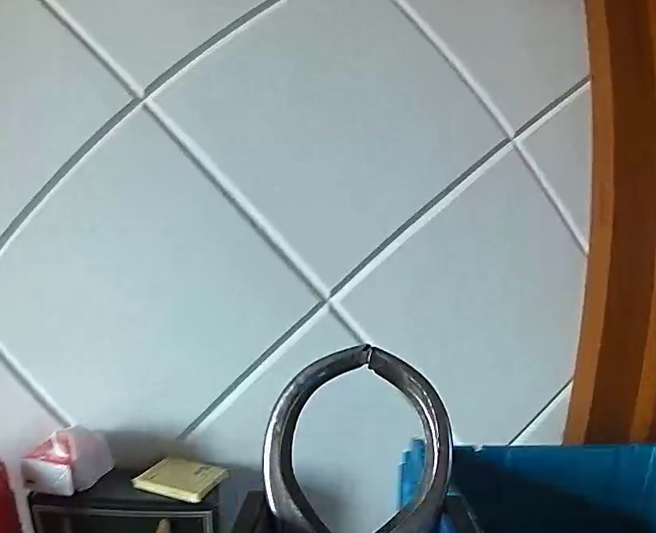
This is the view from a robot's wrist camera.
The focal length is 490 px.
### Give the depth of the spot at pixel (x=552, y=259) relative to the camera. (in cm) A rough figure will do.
80 cm from the camera.

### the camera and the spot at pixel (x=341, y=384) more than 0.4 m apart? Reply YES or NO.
YES.

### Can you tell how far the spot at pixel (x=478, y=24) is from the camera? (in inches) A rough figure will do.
Estimated at 30 in.

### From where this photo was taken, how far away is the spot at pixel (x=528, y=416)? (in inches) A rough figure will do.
31 in or so.

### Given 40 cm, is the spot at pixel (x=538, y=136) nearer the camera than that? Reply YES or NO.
NO.

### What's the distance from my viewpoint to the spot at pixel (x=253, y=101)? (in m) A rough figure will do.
0.70 m.

